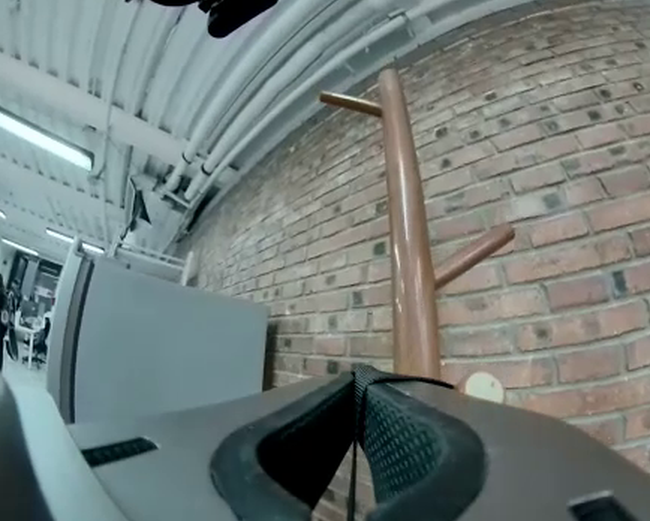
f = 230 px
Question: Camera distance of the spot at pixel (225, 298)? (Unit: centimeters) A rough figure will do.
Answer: around 60 cm

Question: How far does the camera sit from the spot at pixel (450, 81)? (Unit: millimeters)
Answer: around 548 mm

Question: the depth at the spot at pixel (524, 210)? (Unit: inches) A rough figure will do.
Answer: around 13 in

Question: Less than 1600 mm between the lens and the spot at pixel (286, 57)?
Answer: yes

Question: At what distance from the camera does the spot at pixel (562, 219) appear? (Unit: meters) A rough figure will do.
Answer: around 0.27 m

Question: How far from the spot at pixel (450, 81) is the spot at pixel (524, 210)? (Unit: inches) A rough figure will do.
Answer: around 21 in

